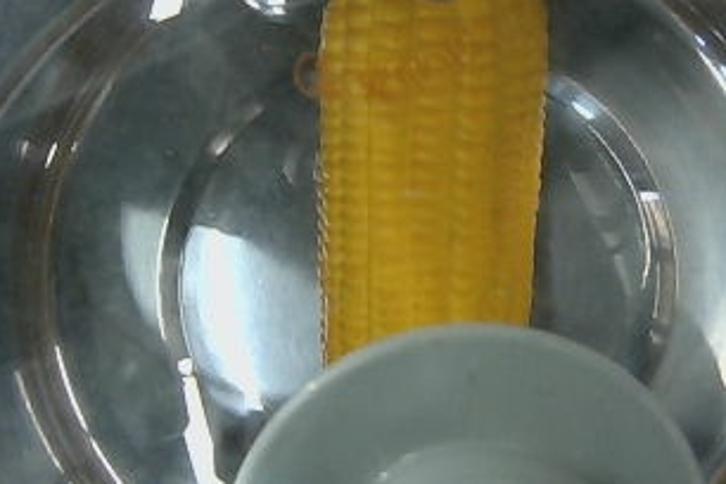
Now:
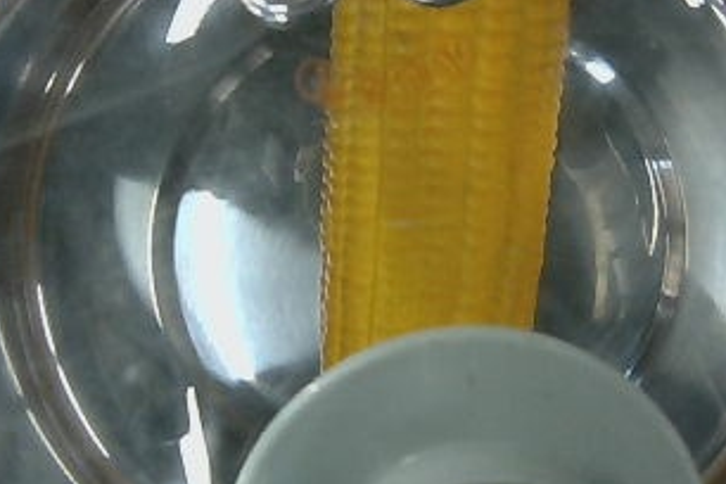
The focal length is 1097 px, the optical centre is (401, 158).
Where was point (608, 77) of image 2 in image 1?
[590, 110]
